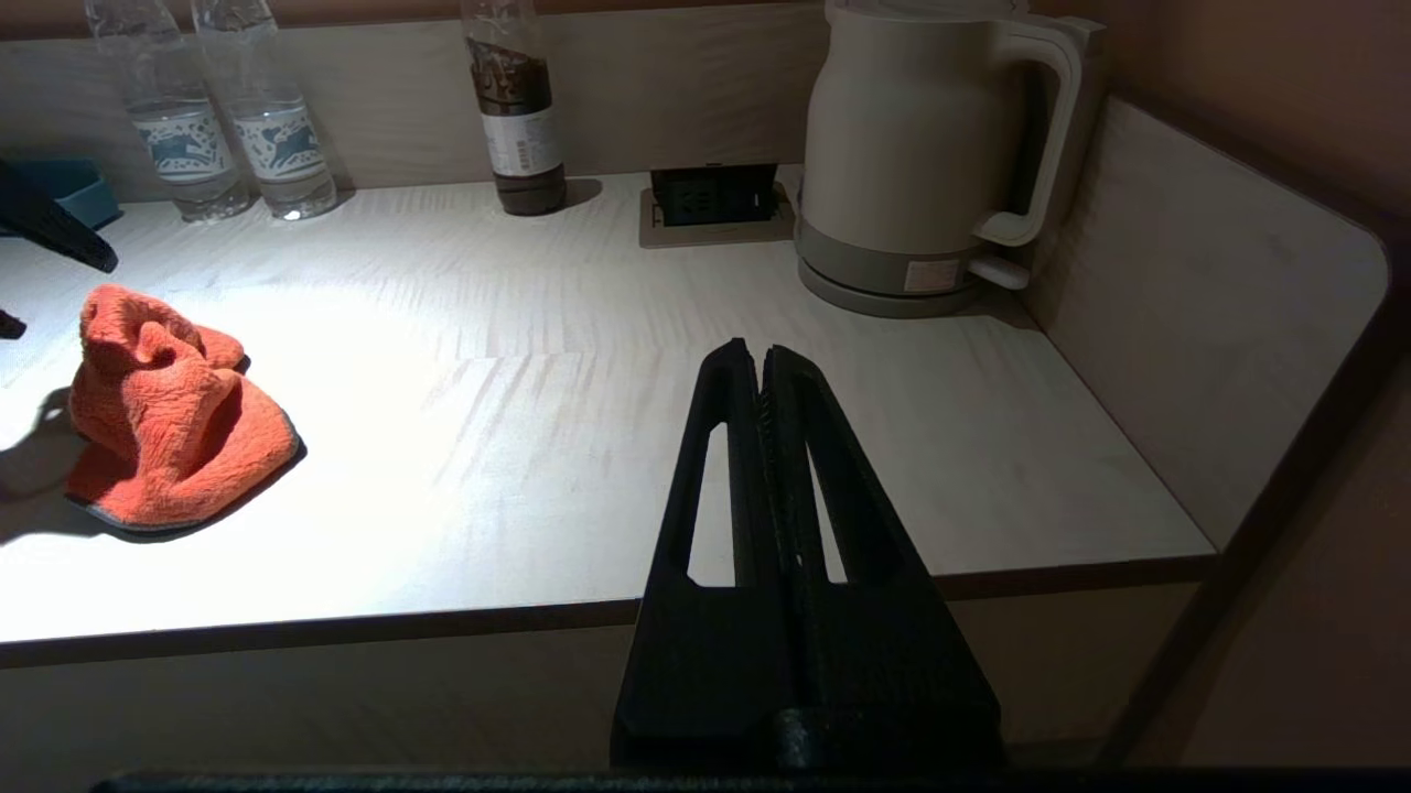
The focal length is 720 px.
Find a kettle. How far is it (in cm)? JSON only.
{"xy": [908, 227], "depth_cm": 45.4}
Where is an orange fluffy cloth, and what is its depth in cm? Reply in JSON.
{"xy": [189, 431], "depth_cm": 36.6}
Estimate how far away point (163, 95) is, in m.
0.612
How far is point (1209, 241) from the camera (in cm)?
32.3
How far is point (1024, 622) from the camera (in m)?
0.353
